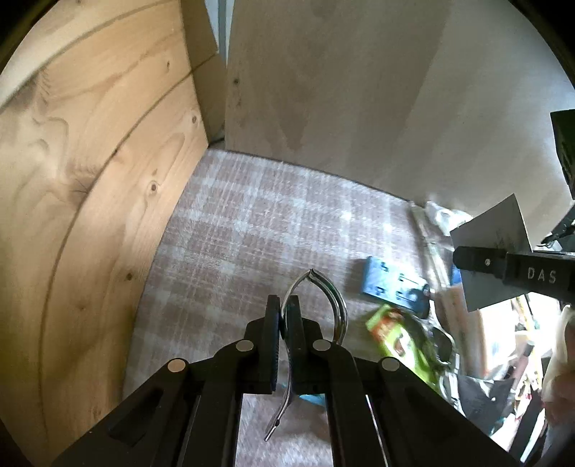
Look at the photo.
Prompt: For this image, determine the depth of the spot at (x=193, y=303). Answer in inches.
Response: about 6.8 inches

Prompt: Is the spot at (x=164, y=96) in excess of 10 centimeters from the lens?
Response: yes

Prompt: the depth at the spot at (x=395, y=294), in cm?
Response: about 18.1 centimeters

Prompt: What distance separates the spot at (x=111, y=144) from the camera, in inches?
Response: about 4.0 inches

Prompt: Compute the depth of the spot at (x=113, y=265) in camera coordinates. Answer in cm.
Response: about 12.5 centimeters

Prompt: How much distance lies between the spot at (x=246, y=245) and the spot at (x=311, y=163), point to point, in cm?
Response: about 11.9 centimeters

